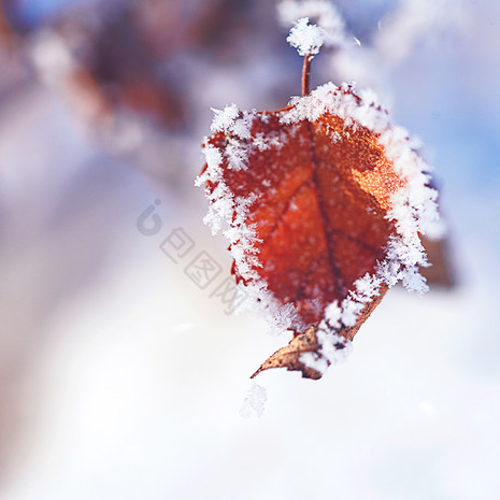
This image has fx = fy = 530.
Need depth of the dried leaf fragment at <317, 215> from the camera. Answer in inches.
~2.9 inches
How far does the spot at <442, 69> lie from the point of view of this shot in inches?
~3.8 inches
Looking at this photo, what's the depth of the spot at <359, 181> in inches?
~2.9 inches
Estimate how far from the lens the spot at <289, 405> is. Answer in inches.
~3.7 inches
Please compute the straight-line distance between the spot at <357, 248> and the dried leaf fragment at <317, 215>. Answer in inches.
~0.3 inches
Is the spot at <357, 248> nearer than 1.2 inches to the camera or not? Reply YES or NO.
NO
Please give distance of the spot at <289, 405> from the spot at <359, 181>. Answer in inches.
~1.7 inches
